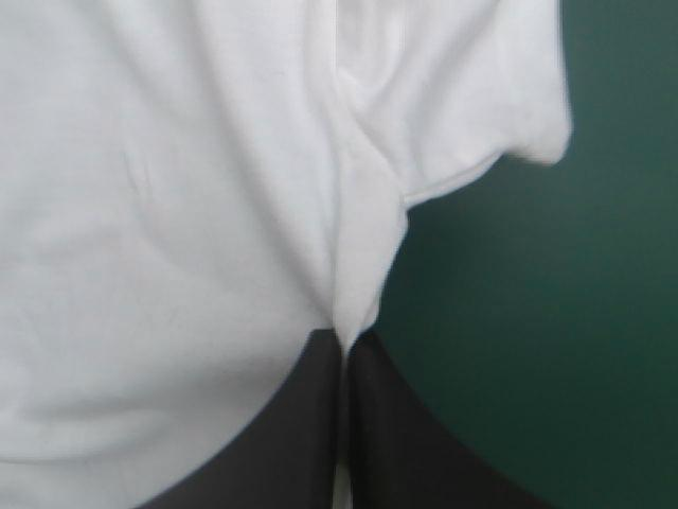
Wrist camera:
- the spot at pixel (163, 228) depth (cm): 17.6
- nearer to lens (the spot at pixel (528, 423) / the spot at pixel (86, 234)): spot at pixel (86, 234)
- est. distance the spot at pixel (136, 88) to the spot at pixel (256, 449) (cm): 13.9
- the spot at pixel (398, 417) distance to camera (cm): 8.2
- range the spot at pixel (528, 423) to the spot at pixel (274, 29) (cm): 17.4
- the spot at pixel (136, 88) distance from viewpoint (cm): 17.4
- the spot at pixel (274, 29) depth (from camera) (cm): 15.9
